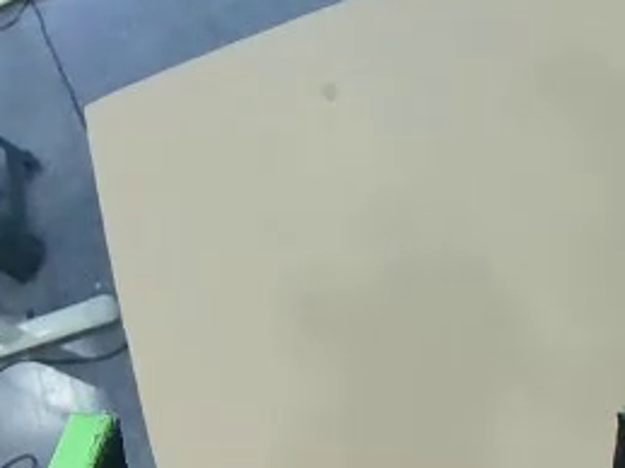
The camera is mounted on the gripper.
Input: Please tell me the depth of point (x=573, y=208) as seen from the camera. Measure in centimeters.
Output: 76.0
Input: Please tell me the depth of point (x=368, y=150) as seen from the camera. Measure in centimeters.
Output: 83.3
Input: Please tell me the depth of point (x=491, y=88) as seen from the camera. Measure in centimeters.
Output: 82.7
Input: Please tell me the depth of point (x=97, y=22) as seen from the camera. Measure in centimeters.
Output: 217.0
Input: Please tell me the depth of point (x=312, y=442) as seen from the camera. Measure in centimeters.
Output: 73.6
